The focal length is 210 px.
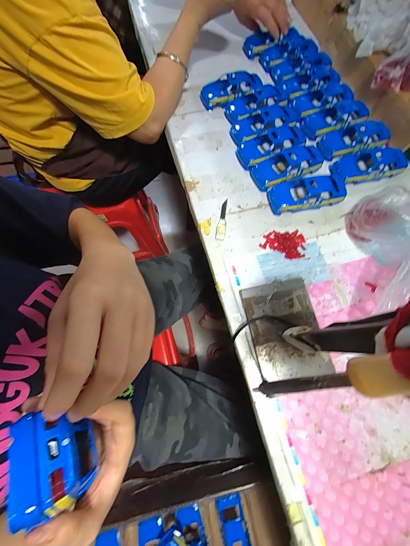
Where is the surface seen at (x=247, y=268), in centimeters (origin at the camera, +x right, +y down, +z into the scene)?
(6.9, -0.8, 34.0)

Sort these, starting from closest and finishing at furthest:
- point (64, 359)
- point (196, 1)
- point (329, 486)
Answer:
point (64, 359) < point (329, 486) < point (196, 1)

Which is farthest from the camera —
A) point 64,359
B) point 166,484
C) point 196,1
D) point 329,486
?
point 166,484

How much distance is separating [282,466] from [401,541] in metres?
0.15

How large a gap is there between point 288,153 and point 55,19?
0.37 metres

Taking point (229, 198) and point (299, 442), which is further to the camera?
point (229, 198)

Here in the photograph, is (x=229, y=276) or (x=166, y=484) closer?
(x=229, y=276)

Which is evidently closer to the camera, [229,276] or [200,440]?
[229,276]

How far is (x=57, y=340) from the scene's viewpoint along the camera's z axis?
137 millimetres

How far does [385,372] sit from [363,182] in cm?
40.4

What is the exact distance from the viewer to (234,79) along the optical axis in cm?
42.6

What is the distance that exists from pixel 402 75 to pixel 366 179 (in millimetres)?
180

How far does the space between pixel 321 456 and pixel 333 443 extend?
23mm

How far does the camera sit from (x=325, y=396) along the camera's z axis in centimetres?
28.7

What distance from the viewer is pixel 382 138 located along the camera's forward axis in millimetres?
389

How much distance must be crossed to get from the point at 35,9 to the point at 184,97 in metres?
0.26

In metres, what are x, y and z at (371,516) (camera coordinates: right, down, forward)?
(0.194, 0.286, 0.246)

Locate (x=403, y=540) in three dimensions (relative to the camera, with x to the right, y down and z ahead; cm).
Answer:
(22.7, 30.7, 24.1)

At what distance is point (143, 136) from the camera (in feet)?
1.36

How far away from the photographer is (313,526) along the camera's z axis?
244 mm

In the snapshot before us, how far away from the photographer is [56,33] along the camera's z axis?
0.27 m

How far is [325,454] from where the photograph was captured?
265 mm

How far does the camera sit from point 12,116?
0.37m
